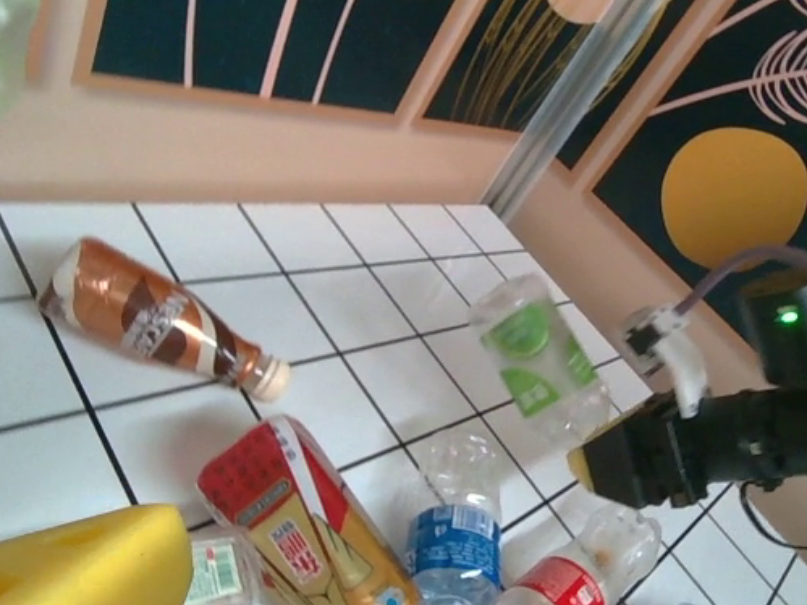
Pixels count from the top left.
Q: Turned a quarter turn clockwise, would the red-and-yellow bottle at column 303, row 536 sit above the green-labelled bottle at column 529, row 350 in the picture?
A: yes
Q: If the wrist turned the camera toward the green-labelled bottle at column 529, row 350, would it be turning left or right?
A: right
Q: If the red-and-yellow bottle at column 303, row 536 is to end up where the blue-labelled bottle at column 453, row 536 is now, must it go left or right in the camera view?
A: right
